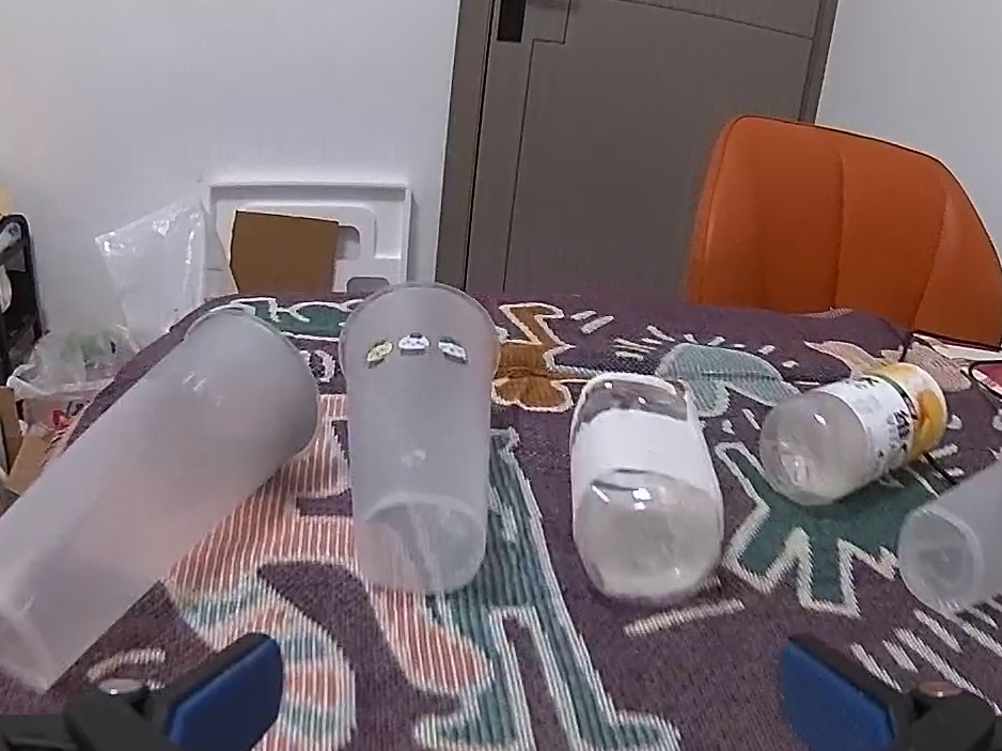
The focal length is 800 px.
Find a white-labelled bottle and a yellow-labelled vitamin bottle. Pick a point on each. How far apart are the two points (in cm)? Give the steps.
White-labelled bottle: pixel (643, 487), depth ≈ 32.6 cm
Yellow-labelled vitamin bottle: pixel (857, 428), depth ≈ 40.6 cm
Gap across the image ≈ 13.2 cm
Depth gap = 40.6 − 32.6 = 8.0 cm
Total distance = √(gap across the image² + depth gap²) = √(13.2² + 8.0²) = 15.4 cm
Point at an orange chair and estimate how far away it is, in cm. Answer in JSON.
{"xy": [846, 220], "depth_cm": 94.0}
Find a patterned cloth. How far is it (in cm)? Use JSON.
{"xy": [542, 701], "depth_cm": 29.4}
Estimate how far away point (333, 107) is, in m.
1.599
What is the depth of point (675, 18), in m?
1.599
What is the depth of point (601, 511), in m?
0.329
